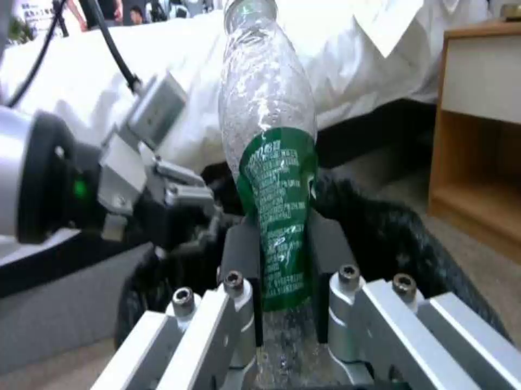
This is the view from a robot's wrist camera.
What distance is the green label at pixel (278, 205) from the camera at? Use millimetres. Leave out the unit. -> 119
What's the z-distance of the spot at pixel (26, 127) from the camera? Use millimetres. Leave out the unit. -> 164
Which has the larger depth value, the spot at pixel (390, 125) or the spot at pixel (302, 225)? -> spot at pixel (390, 125)
